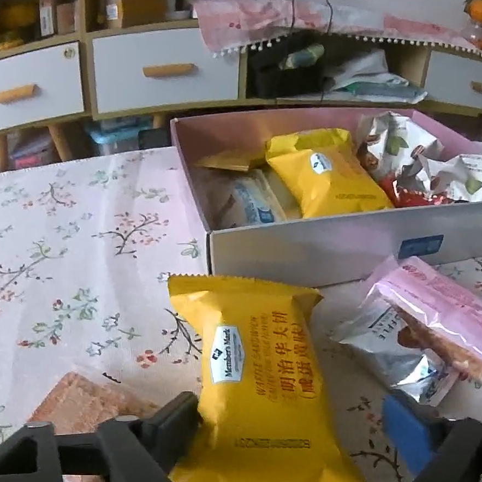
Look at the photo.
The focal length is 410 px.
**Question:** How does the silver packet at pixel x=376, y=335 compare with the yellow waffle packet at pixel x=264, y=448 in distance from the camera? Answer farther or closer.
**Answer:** Farther.

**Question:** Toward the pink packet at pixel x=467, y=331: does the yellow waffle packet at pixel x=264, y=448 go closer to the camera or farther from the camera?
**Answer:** Farther.

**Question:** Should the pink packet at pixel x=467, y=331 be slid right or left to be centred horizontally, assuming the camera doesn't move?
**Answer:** Left.

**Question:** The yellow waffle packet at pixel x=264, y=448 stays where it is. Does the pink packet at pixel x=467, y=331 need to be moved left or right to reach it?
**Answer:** Left.

